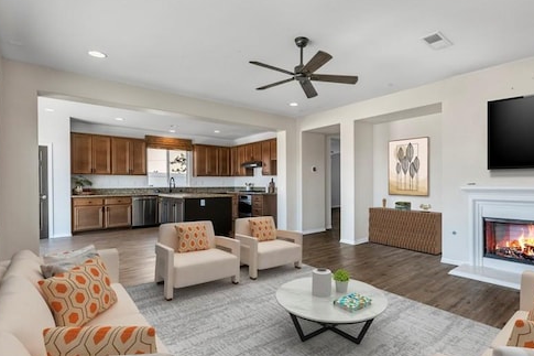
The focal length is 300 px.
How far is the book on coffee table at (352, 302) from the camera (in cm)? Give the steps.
Edge pixels: (333, 304), (371, 299)
True size ≈ 29.1 cm
Size in the image = √((371 − 333)² + (304 − 299)²) = 38 px
Depth = focal length × true size / size in the image = 300 × 29.1 / 38 = 229.7 cm
